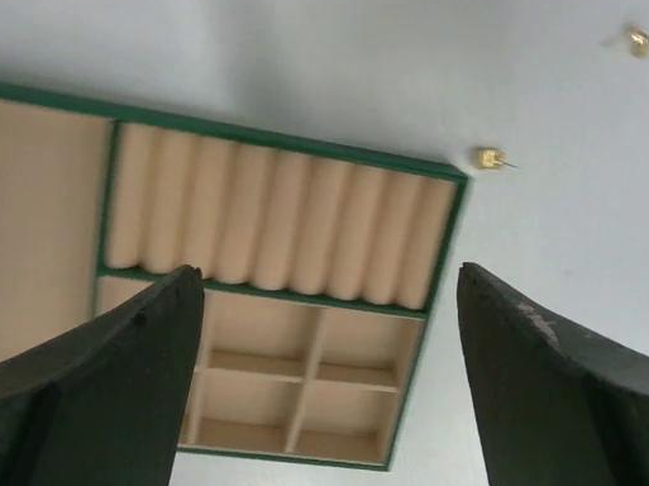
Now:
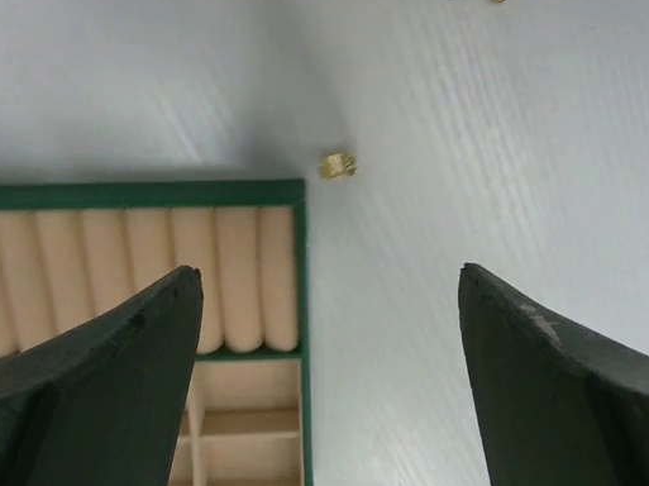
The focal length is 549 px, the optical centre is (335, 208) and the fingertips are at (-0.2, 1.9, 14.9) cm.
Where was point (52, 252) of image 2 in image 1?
[242, 181]
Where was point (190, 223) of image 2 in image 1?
[368, 180]
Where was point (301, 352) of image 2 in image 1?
[426, 312]
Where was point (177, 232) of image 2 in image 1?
[355, 185]
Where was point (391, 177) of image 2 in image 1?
[531, 179]
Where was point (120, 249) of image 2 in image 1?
[302, 191]
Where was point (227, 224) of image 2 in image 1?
[397, 187]
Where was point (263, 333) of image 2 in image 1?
[397, 290]
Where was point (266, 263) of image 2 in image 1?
[418, 229]
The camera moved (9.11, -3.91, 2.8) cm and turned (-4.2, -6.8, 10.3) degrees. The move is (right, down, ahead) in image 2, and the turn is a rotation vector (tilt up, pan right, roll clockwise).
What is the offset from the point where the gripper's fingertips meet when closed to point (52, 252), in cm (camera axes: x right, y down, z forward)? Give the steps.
In image 1: (242, 181)
Lens distortion: small
Without the rotation = (242, 181) rotated by (4.2, 6.8, -10.3) degrees = (301, 152)
Disparity in x = 301 - 52 = 249 px
Pixels from centre = 301 - 335 = -34 px
Depth = (focal length * move right - pixels from centre * move ahead) / disparity = (549 * 9.11 - (-34) * 2.8) / 249 = (5001.39 - (-95.2)) / 249 = 5096.59 / 249 = 20.5 cm
Right of the camera = (x - centre x) * depth / focal length = (52 - 335) * 20.5 / 549 = -10.6 cm
Down from the camera = (y - centre y) * depth / focal length = (252 - 208) * 20.5 / 549 = 1.6 cm
From the fingertips = (right, down, depth) - fingertips = (-10.6, 1.6, 20.5) - (-0.2, 1.9, 14.9) = (-10.4, -0.3, 5.6) cm
Between the fingers? no
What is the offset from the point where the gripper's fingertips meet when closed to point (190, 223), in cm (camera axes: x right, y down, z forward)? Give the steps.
In image 1: (368, 180)
Lens distortion: small
Without the rotation = (368, 180) rotated by (4.2, 6.8, -10.3) degrees = (425, 127)
Disparity in x = 425 - 190 = 235 px
Pixels from centre = 425 - 335 = 90 px
Depth = (focal length * move right - pixels from centre * move ahead) / disparity = (549 * 9.11 - 90 * 2.8) / 235 = (5001.39 - 252) / 235 = 4749.39 / 235 = 20.2 cm
Right of the camera = (x - centre x) * depth / focal length = (190 - 335) * 20.2 / 549 = -5.3 cm
Down from the camera = (y - centre y) * depth / focal length = (223 - 208) * 20.2 / 549 = 0.6 cm
From the fingertips = (right, down, depth) - fingertips = (-5.3, 0.6, 20.2) - (-0.2, 1.9, 14.9) = (-5.1, -1.3, 5.3) cm
Between the fingers? no
